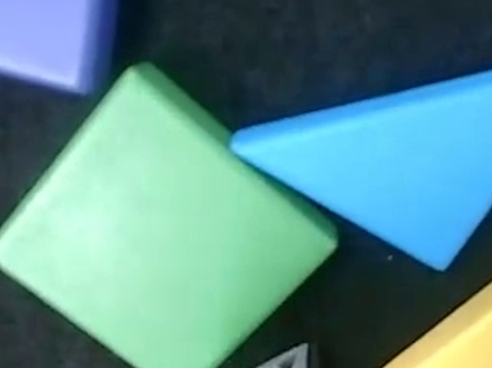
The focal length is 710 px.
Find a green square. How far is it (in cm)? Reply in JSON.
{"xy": [151, 235], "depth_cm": 9.3}
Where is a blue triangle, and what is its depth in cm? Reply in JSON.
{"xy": [412, 165], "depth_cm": 9.0}
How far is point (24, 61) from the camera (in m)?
0.085
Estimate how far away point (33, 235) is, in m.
0.093
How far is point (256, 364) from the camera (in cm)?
11.1
